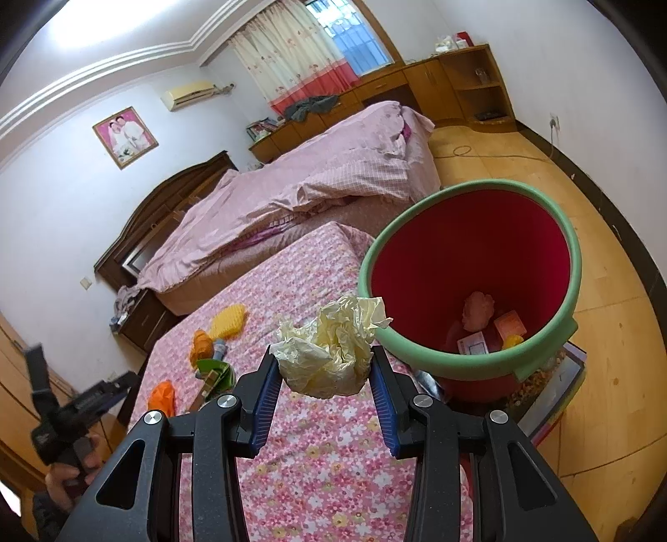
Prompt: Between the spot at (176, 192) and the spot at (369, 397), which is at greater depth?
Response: The spot at (176, 192).

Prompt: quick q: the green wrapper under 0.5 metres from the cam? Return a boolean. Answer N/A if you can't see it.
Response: True

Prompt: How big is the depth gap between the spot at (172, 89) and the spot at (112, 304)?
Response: 0.38 metres.

